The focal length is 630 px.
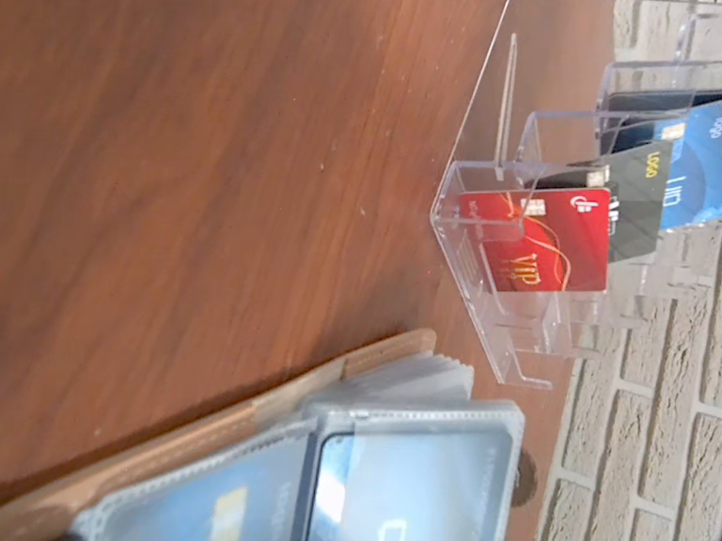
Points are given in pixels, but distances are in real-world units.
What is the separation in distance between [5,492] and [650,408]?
81.6 centimetres

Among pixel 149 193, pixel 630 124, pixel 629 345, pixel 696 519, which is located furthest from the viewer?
pixel 629 345

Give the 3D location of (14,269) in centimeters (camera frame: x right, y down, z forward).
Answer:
(-4.4, -0.1, 8.6)

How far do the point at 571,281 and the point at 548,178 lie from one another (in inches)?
2.81

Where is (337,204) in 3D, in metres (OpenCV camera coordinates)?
(-0.005, -0.016, 0.158)

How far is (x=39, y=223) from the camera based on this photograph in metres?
0.087

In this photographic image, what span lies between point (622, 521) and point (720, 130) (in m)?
0.653

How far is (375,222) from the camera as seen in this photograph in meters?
0.178

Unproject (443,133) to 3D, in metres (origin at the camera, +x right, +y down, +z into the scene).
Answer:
(0.029, -0.044, 0.213)

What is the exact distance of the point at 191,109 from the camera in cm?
10.6

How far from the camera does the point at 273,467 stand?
14.6 cm

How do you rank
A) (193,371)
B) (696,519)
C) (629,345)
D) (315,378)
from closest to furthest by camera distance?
(193,371) < (315,378) < (696,519) < (629,345)

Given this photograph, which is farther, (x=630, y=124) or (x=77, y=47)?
(x=630, y=124)

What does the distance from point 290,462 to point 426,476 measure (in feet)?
0.117

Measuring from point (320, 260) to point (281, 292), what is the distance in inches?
0.62

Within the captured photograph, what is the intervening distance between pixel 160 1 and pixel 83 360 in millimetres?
52

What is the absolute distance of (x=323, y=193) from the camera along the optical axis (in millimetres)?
150

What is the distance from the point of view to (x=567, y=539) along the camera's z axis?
78.1 centimetres

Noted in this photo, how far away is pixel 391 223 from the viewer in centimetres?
18.9

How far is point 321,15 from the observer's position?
13.2 centimetres

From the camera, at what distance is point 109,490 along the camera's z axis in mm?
110

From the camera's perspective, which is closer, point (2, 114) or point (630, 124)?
point (2, 114)
